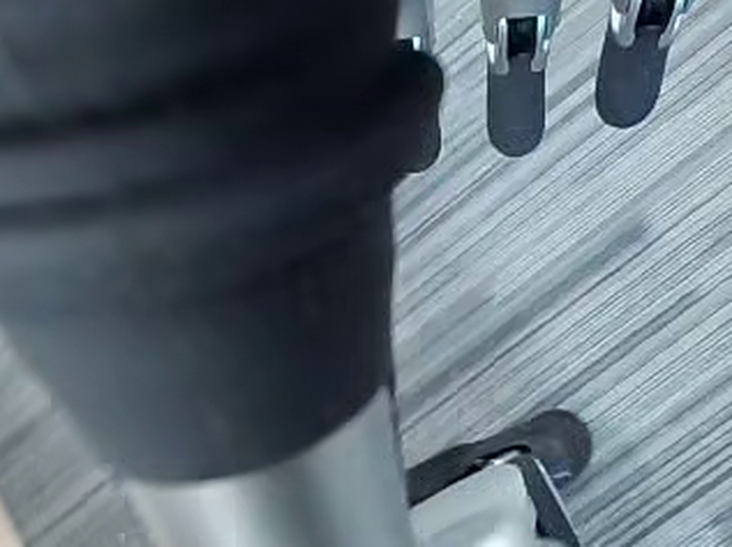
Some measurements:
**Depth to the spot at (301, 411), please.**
6.3cm

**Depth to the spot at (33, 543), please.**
65.6cm

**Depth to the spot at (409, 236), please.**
60.5cm

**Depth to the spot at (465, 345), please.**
58.0cm

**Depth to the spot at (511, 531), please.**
27.9cm

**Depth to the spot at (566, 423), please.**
52.4cm

